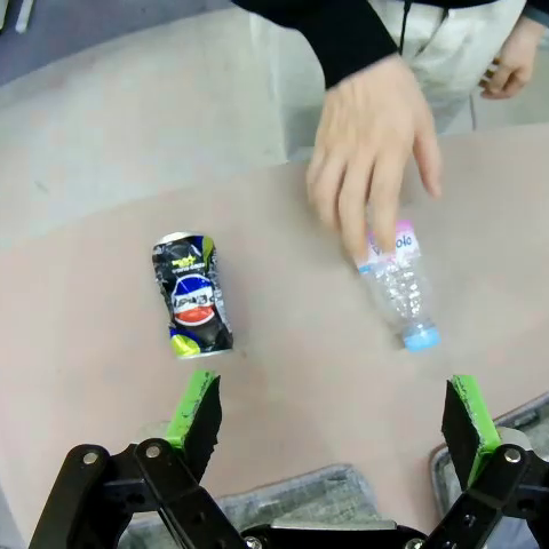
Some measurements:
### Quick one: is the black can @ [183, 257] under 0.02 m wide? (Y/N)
N.

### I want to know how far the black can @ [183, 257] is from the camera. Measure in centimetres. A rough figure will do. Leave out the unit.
34

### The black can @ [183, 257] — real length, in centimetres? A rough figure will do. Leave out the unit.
11

